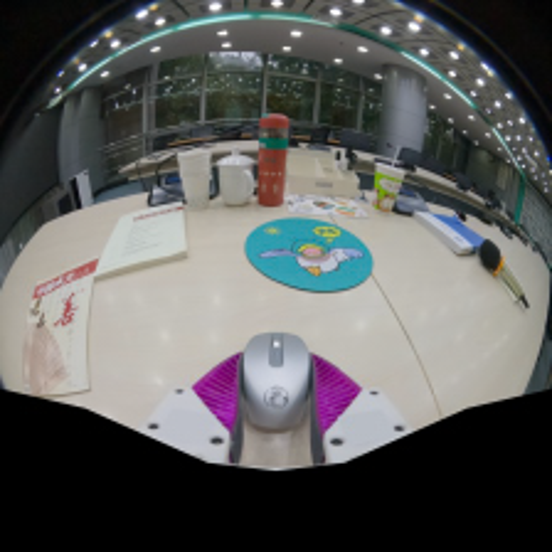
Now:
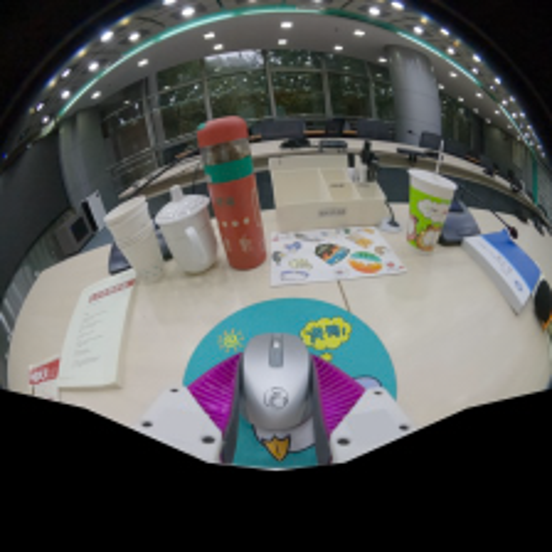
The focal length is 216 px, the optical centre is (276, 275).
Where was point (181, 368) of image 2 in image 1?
[240, 243]
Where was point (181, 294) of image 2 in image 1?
[226, 214]
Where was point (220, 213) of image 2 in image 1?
[264, 167]
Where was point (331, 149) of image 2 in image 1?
[318, 150]
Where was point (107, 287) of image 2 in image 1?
[153, 211]
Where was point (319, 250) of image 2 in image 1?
[315, 203]
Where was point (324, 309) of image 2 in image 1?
[324, 223]
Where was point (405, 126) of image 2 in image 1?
[386, 141]
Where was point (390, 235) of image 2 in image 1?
[361, 203]
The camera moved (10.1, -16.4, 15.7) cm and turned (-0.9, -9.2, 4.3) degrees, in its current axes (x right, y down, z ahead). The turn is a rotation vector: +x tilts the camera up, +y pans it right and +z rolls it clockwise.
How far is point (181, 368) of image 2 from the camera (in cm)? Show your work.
Same point in image 1: (240, 243)
Lens distortion: too large to triangulate
Estimated depth: about 21.2 cm
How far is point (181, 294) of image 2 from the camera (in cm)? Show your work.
Same point in image 1: (226, 214)
Lens distortion: too large to triangulate
Estimated depth: about 30.8 cm
